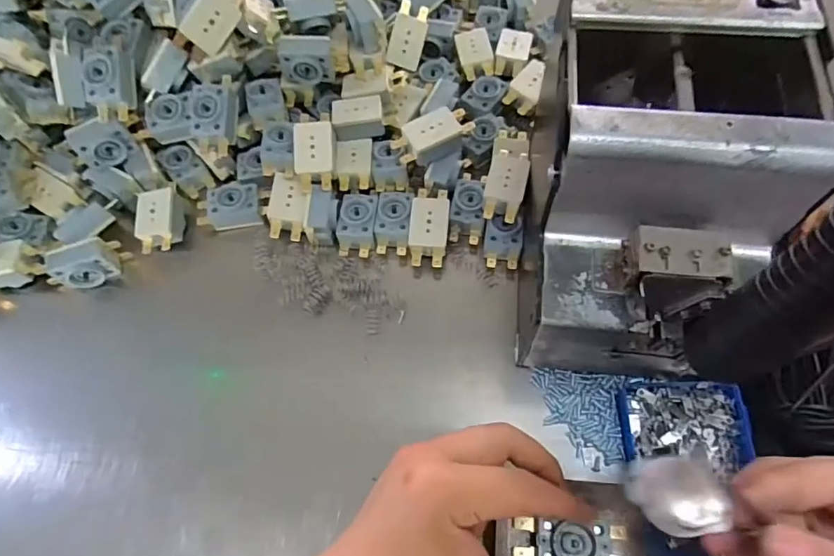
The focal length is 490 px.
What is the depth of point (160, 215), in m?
0.349
